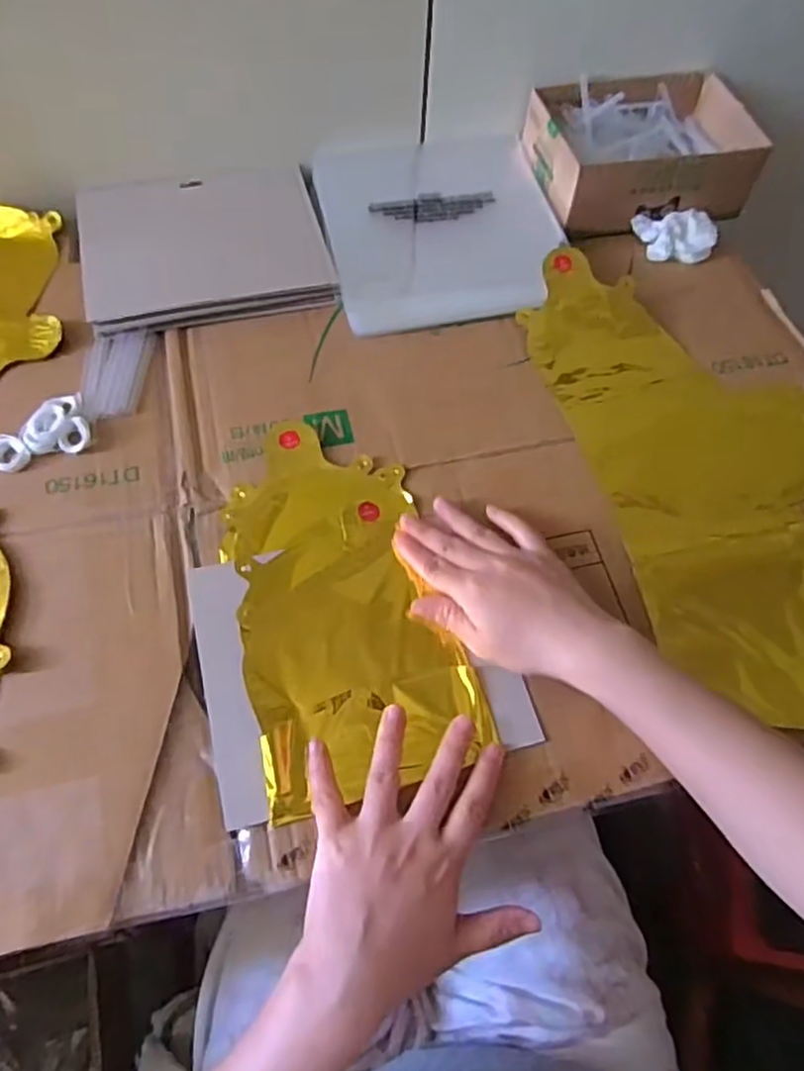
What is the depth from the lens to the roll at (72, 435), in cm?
48.8
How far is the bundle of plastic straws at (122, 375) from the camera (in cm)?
53.5
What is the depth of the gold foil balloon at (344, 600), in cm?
45.7
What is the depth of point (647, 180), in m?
0.618
